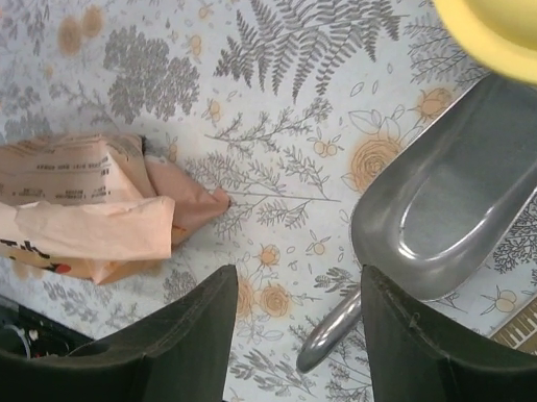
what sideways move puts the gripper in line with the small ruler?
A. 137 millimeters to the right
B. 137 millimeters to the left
A

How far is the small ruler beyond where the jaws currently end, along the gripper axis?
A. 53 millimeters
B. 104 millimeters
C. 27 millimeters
C

